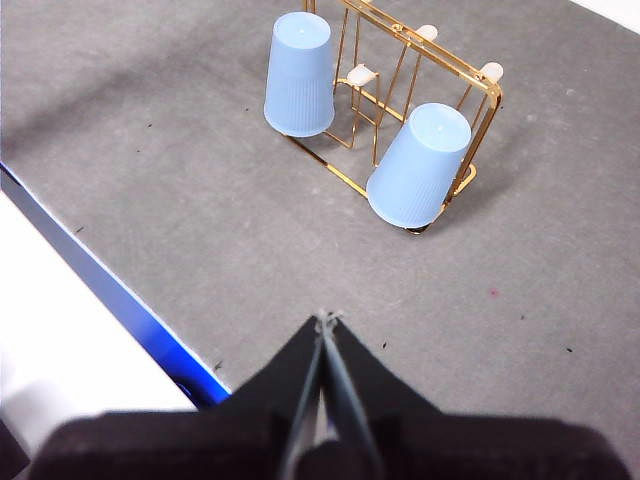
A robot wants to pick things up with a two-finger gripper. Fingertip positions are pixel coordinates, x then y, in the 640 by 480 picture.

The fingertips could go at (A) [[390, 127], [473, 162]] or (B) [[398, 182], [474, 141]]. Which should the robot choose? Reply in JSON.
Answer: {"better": "A", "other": "blocked"}

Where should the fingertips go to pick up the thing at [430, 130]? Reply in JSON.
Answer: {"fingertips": [[400, 120], [463, 181]]}

